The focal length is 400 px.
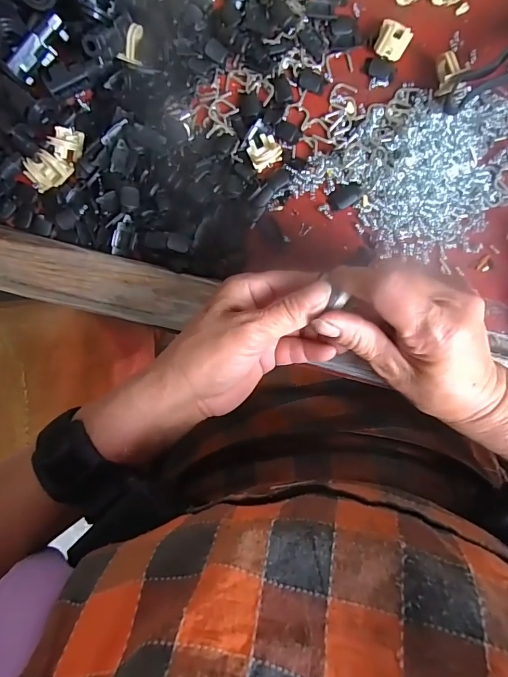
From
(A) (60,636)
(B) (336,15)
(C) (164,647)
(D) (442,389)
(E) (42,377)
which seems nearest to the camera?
(C) (164,647)

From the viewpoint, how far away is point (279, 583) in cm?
15.3

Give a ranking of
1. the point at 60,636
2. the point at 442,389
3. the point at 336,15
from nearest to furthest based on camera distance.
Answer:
the point at 60,636, the point at 442,389, the point at 336,15

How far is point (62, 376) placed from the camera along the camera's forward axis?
1.457 ft

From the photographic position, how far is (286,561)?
0.517ft

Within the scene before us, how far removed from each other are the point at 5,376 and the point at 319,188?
30.7cm

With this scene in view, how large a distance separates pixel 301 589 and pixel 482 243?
0.255 m

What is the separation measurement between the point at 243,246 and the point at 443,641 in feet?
0.806

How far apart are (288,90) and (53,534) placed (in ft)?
1.124

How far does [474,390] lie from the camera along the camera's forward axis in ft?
0.711

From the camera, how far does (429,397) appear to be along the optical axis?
0.716 ft

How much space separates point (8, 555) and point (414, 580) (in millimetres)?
213

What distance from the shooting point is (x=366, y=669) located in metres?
0.135

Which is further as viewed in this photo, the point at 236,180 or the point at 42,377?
the point at 42,377

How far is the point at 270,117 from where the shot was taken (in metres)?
0.287

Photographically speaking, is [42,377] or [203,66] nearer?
[203,66]

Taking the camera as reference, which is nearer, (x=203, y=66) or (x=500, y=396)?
(x=500, y=396)

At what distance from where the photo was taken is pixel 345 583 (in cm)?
15.1

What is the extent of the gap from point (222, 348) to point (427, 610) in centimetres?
13.5

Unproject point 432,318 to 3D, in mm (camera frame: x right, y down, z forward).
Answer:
(85, -10, 191)

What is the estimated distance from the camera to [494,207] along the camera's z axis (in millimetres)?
285

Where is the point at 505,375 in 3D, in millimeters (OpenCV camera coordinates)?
(145, 21, 234)

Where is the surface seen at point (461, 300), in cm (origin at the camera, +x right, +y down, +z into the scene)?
(10.2, -1.9, 19.9)
